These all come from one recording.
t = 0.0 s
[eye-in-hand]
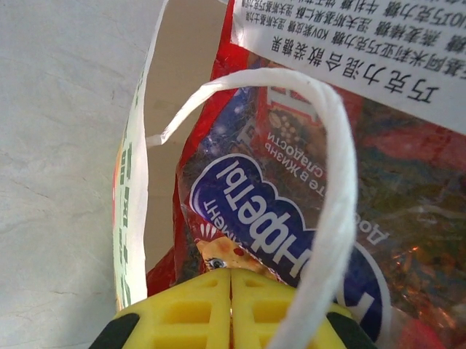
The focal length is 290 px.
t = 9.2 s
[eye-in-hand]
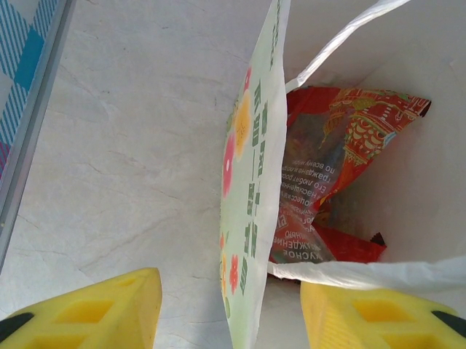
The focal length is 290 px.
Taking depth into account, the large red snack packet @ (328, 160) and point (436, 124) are 78 mm apart.
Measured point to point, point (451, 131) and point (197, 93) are 294 mm apart.
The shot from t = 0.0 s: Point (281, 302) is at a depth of 69 mm.
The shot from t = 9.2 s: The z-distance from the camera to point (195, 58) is 405 mm.
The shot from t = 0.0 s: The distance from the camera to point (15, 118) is 304 mm.
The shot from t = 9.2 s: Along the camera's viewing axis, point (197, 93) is 396 mm out.
